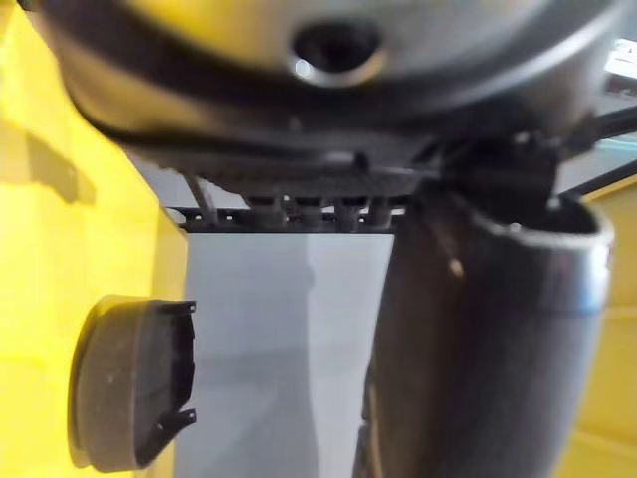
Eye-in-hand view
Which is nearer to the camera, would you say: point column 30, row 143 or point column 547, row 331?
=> It looks like point column 547, row 331 is nearer.
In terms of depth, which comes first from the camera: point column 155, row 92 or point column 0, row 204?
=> Point column 155, row 92, by the look of it.
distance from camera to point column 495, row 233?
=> I'd say 0.045 m.
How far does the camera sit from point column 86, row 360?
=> It's 0.235 m away.
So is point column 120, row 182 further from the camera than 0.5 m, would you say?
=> Nope.
